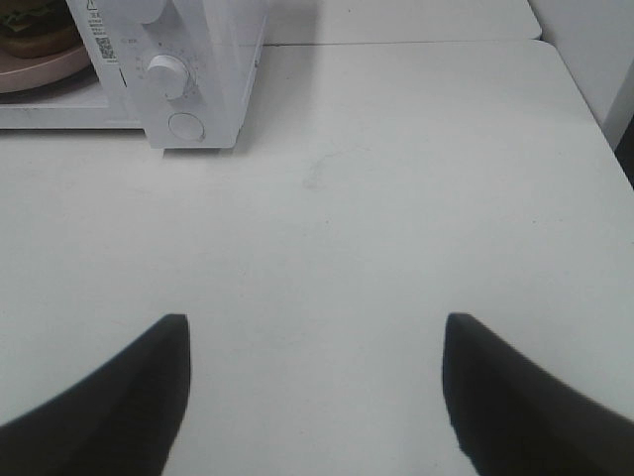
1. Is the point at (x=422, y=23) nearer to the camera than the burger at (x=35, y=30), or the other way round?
The burger at (x=35, y=30)
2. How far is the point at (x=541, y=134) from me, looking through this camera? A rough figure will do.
0.55m
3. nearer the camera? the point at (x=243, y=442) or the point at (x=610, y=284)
The point at (x=243, y=442)
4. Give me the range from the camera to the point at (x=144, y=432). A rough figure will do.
0.09m
